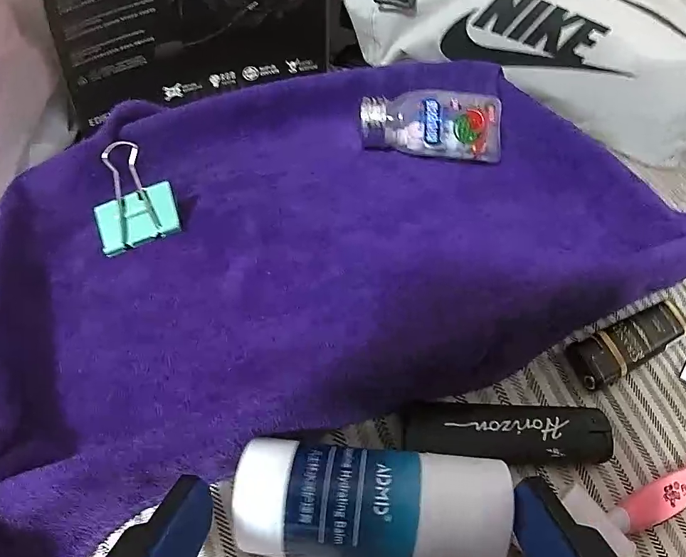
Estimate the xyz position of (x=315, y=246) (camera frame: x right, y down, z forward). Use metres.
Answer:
(-0.012, -0.015, 0.199)

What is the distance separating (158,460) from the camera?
107 mm

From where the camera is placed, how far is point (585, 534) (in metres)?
0.07

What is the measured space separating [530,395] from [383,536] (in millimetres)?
87

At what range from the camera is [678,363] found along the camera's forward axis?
0.16 m

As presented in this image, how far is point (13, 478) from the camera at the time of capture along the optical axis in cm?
9.5

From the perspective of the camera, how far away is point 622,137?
11.00 inches

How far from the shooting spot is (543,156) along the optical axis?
9.82 inches

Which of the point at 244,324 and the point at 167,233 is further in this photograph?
the point at 167,233

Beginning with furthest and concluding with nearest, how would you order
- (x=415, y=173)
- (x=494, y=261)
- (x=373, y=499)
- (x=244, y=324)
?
1. (x=415, y=173)
2. (x=494, y=261)
3. (x=244, y=324)
4. (x=373, y=499)

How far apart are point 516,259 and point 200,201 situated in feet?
0.54

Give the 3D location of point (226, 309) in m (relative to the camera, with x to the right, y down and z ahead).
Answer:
(-0.048, 0.012, 0.175)

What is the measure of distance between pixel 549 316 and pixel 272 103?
0.673 feet

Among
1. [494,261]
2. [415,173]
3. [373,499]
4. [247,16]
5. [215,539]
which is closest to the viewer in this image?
[373,499]

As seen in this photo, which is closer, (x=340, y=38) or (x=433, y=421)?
(x=433, y=421)

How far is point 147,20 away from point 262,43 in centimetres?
9.3

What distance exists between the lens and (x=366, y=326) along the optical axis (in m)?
0.17

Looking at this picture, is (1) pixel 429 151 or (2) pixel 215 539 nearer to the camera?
(2) pixel 215 539

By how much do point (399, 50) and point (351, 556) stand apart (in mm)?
346

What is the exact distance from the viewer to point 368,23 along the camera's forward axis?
0.32 metres

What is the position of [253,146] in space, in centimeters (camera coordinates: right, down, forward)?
(-5.5, -8.3, 25.9)

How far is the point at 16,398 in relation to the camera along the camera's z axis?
130 millimetres
